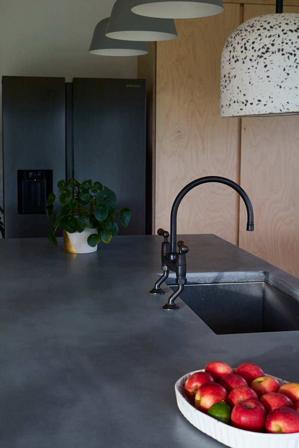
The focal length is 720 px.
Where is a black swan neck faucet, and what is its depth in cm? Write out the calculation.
Location: (179, 256)
Opposite edges: (155, 294), (225, 178)
Apparent span = √((225 - 155)² + (294 - 178)²) = 135 px
Actual span ≈ 39.5 cm
Distance from the camera = focal length × actual span / apparent span = 720 × 39.5 / 135 = 210.7 cm
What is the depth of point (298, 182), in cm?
399.3
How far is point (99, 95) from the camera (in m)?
3.750
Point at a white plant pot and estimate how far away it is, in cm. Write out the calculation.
Location: (78, 241)
Opposite edges: (63, 244), (97, 232)
Apparent span = √((97 - 63)² + (244 - 232)²) = 36 px
Actual span ≈ 13.3 cm
Distance from the camera = focal length × actual span / apparent span = 720 × 13.3 / 36 = 266.0 cm
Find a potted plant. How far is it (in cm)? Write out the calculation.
Location: (84, 215)
Opposite edges: (46, 214), (130, 215)
Apparent span = √((130 - 46)² + (215 - 214)²) = 84 px
Actual span ≈ 30.5 cm
Distance from the camera = focal length × actual span / apparent span = 720 × 30.5 / 84 = 261.4 cm
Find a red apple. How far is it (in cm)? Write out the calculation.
Location: (249, 416)
Opposite edges: (231, 413), (265, 417)
Apparent span = √((265 - 231)² + (417 - 413)²) = 34 px
Actual span ≈ 7.2 cm
Distance from the camera = focal length × actual span / apparent span = 720 × 7.2 / 34 = 152.5 cm
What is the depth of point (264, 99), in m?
2.081
